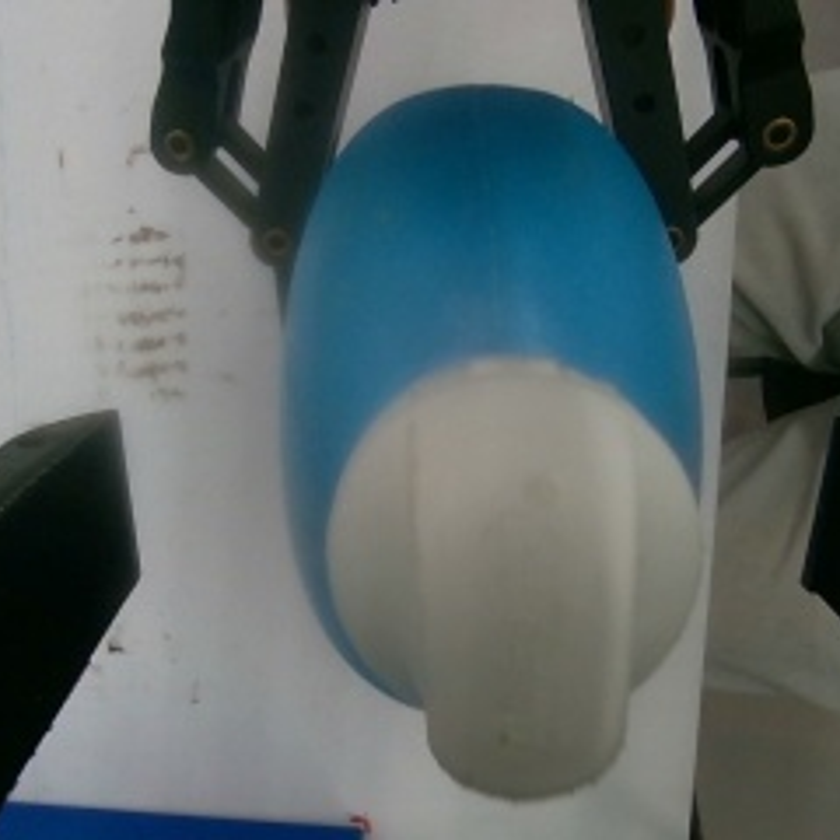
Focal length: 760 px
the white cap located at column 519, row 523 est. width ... 2.8 cm
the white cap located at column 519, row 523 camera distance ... 5.1 cm
